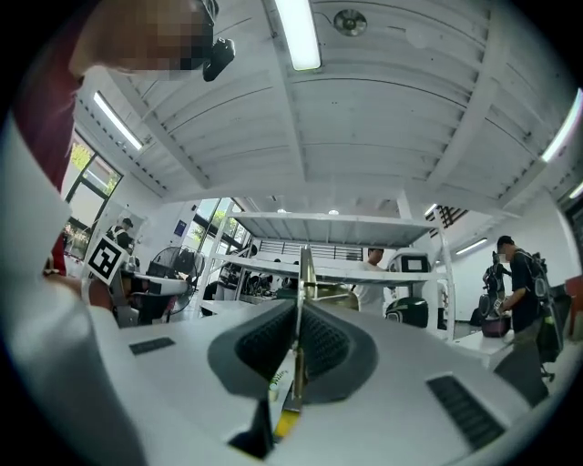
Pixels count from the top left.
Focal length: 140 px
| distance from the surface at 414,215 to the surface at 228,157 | 2.7m |
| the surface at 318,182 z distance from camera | 1.9m |
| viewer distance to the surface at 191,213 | 3.8m |
